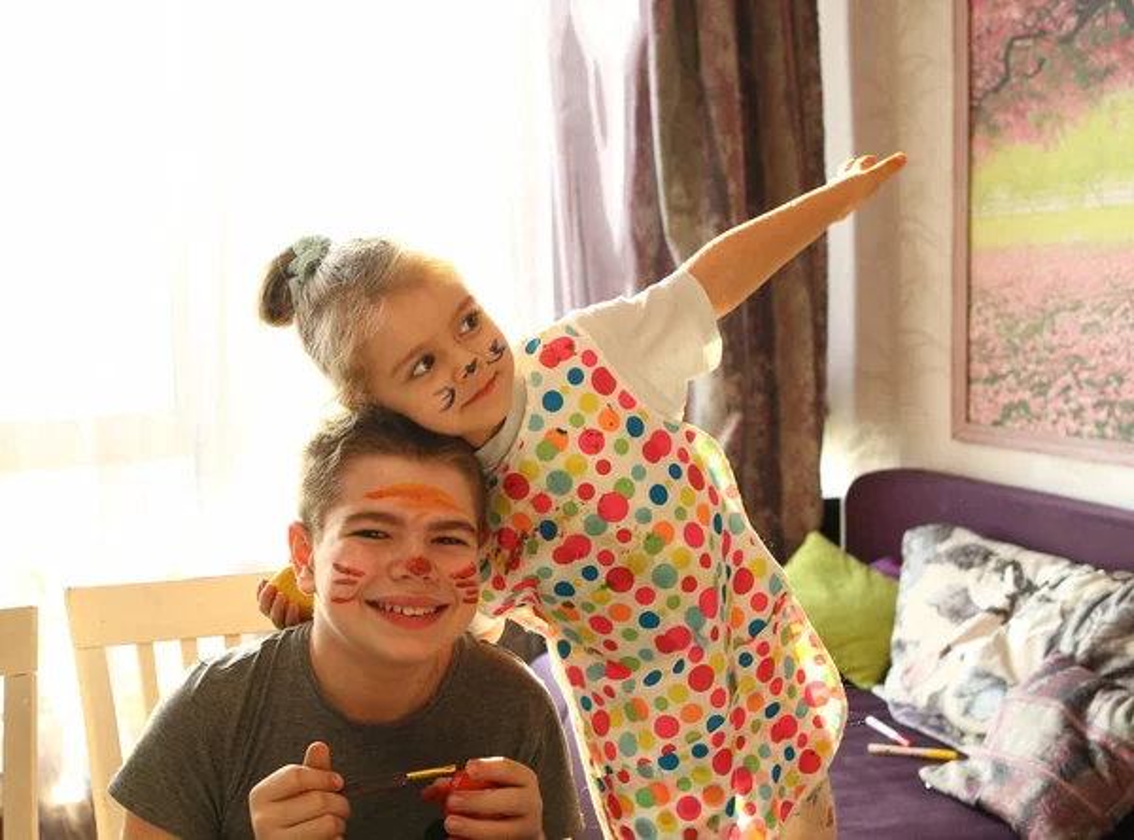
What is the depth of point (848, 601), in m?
2.902
